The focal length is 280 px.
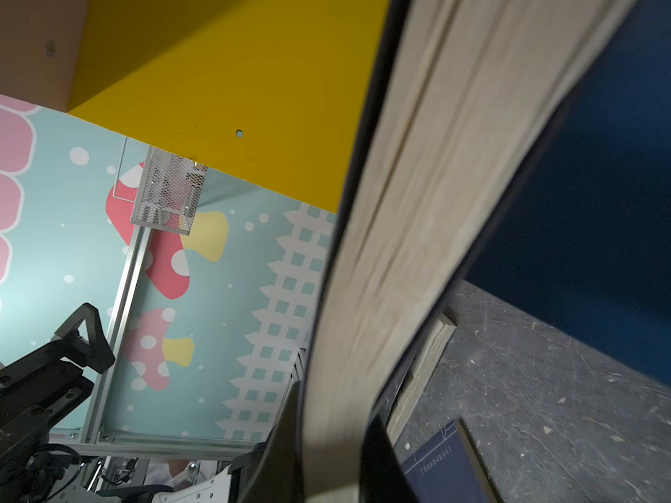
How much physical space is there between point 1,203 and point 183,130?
552 mm

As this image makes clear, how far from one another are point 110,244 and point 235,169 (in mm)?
486

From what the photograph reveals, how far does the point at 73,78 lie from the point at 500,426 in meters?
0.44

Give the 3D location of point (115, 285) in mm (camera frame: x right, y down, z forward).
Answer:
(-466, 67, 590)

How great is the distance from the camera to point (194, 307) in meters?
0.65

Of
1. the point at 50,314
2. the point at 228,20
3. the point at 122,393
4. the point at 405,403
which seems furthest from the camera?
the point at 122,393

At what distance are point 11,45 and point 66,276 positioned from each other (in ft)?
1.86

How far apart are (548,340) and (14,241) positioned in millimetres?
840

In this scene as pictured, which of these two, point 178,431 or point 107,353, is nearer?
point 107,353

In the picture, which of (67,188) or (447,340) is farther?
(67,188)

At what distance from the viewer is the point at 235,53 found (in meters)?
0.23

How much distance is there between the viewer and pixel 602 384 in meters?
0.20

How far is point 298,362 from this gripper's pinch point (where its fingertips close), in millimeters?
692

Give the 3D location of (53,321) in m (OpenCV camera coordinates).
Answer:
(-0.580, 0.135, 0.575)

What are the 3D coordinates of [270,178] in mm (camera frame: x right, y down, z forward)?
(-63, -66, 268)

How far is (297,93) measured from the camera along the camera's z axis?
0.26 metres

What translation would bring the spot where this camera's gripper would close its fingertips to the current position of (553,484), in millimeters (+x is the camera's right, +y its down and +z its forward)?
(158, 109, 113)

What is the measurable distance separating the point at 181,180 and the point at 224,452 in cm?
66.0

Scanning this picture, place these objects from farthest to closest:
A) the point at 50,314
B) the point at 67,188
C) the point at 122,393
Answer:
1. the point at 122,393
2. the point at 50,314
3. the point at 67,188

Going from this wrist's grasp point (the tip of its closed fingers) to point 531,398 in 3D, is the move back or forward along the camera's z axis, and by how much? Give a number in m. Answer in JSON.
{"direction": "forward", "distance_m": 0.138}

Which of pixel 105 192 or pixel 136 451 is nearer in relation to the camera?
pixel 105 192

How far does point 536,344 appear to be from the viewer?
0.24 m

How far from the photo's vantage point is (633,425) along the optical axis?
18.0 cm

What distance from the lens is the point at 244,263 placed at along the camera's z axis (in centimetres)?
65.5

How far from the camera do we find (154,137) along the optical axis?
0.23 meters

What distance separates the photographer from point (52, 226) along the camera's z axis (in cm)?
53.4

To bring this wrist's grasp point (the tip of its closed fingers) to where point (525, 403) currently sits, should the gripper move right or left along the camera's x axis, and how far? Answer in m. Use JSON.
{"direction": "right", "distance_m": 0.158}
